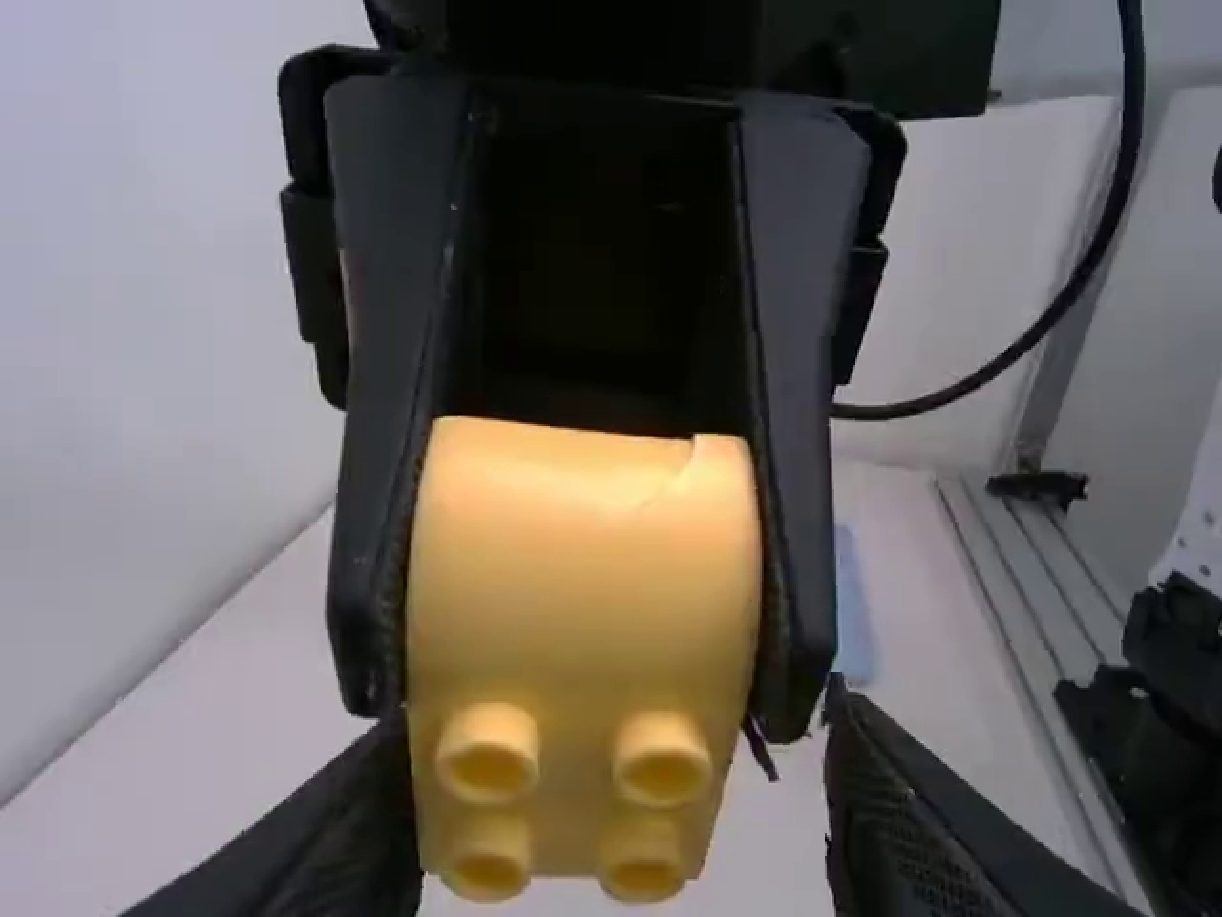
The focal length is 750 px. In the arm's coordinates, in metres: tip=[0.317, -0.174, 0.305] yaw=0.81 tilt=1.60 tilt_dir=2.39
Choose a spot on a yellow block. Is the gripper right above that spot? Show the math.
Yellow block: at (577, 614)
Where the gripper would land: (631, 736)
Offset right in the picture ≈ -0.005 m
Offset up in the picture ≈ -0.019 m (as if seen from straight overhead; perspective puts the point's pixel above the landing spot)
Picture right, in the arm's axes = (cos(yaw), sin(yaw)) = (cos(0.81), sin(0.81)) = (0.689, 0.724)
Picture up, in the arm's axes = (-sin(yaw), cos(yaw)) = (-0.724, 0.689)
Move = offset right · picture right + offset up · picture up = -0.005 · (0.689, 0.724) + (-0.019) · (-0.724, 0.689) = (0.010, -0.017) m
New position = tip + move = (0.317, -0.174) + (0.010, -0.017) = (0.327, -0.191) m
Length of the move = √(0.010² + (-0.017)²) = 0.01972 m
Lined up (within 0.02 m)? 0.01972 < 0.02, so yes
